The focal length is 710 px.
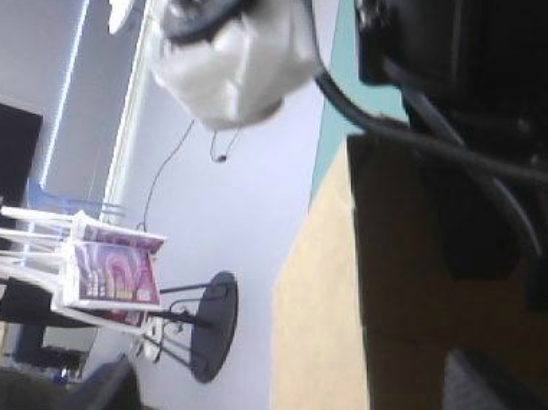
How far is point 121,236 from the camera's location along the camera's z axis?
3.181 meters

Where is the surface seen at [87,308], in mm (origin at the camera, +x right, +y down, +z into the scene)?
(-758, 421, 2894)

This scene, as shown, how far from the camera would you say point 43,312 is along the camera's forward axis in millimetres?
3418

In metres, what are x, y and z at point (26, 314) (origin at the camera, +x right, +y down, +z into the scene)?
(-1.172, 0.520, 3.395)

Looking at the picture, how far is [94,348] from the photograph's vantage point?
5206 millimetres

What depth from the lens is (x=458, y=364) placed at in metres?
0.109

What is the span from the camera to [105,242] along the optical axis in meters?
3.098

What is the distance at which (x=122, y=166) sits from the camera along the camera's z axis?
15.645ft

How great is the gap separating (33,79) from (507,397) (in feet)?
15.794

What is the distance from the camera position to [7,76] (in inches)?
177.53

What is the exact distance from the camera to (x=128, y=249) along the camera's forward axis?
3.170 m

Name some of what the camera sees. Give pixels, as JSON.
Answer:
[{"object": "back wall", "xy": [318, 343]}]
